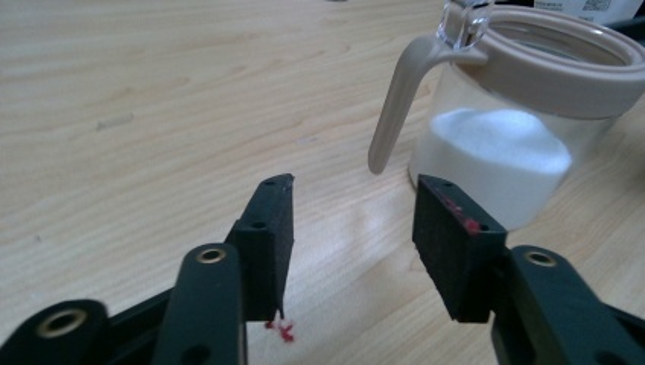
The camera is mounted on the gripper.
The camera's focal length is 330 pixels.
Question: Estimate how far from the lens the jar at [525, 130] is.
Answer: Approx. 14.0 cm

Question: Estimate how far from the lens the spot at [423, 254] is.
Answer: Approx. 9.7 cm

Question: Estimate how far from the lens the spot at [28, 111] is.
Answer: Approx. 21.4 cm

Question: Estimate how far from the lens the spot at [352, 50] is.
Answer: Approx. 33.6 cm

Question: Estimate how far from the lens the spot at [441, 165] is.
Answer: Approx. 17.4 cm

